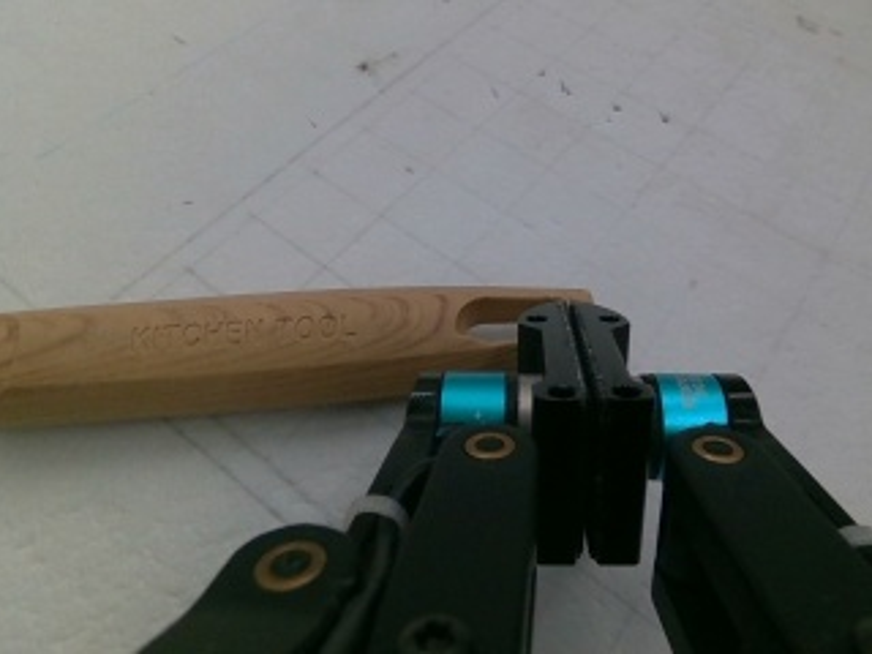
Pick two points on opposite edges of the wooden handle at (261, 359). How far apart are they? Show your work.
Physical size ≈ 2.1 cm
Opposite edges: (257, 295), (265, 406)
Size in the image = √((265 − 257)² + (406 − 295)²) = 111 px
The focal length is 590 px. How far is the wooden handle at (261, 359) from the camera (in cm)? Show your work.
Depth = focal length × physical size / size in the image = 590 × 2.1 / 111 = 11.2 cm
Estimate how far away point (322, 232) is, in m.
0.141
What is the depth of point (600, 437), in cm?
7.5
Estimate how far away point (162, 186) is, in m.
0.146
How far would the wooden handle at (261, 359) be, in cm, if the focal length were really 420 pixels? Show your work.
Depth = focal length × physical size / size in the image = 420 × 2.1 / 111 = 7.9 cm
